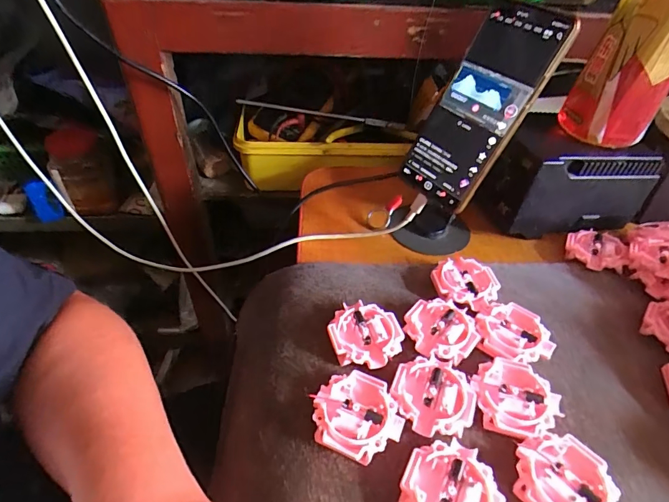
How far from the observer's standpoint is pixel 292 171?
54.8cm

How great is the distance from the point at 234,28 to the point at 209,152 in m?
0.19

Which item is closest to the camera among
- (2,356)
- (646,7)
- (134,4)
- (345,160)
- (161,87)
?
(2,356)

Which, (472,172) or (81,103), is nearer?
(472,172)

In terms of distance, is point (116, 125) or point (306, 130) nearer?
point (116, 125)

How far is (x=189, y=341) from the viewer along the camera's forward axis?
40.20 inches

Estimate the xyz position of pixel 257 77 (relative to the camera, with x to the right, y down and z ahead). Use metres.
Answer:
(-0.119, -0.266, 0.628)

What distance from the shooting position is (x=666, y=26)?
0.33 m

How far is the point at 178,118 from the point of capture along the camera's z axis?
475 millimetres

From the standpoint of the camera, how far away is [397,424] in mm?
258

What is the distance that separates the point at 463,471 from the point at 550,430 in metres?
0.07

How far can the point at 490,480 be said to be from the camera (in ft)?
0.77

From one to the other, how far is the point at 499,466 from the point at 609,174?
291 millimetres

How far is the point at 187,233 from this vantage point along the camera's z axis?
573 millimetres

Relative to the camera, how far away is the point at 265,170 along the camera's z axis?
1.798 feet

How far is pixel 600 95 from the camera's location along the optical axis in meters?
0.38

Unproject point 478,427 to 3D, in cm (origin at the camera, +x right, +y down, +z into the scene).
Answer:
(9.3, 11.4, 26.9)

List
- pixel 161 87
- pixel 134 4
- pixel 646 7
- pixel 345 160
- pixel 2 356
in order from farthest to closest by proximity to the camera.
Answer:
pixel 345 160, pixel 161 87, pixel 134 4, pixel 646 7, pixel 2 356

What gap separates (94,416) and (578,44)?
1.780ft

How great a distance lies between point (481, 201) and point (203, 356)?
82.8 cm

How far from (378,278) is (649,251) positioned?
0.837 ft

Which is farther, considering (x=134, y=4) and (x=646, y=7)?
(x=134, y=4)

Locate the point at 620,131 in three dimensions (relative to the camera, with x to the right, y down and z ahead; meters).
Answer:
(0.267, -0.112, 0.388)
